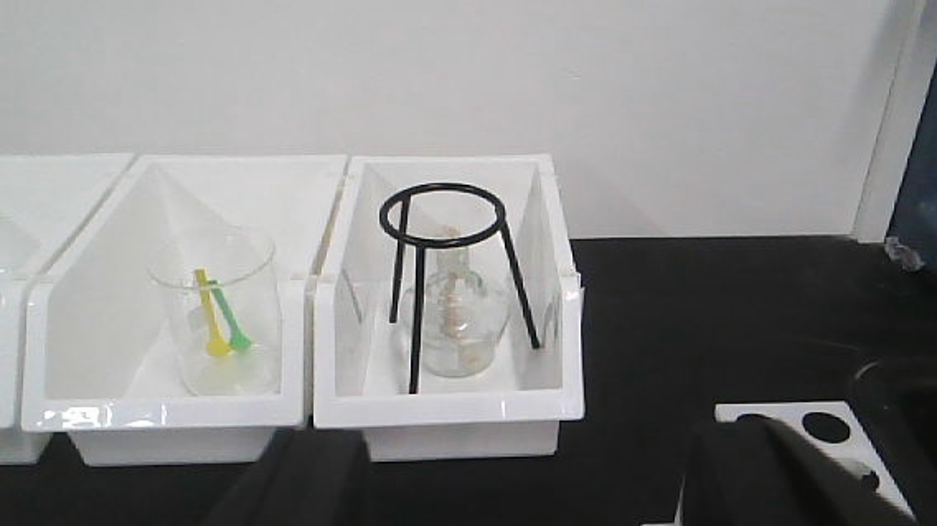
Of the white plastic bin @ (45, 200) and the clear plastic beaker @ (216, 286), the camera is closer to the clear plastic beaker.
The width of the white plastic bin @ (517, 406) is 154 mm.
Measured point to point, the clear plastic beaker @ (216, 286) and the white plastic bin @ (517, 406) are 199 mm apart.
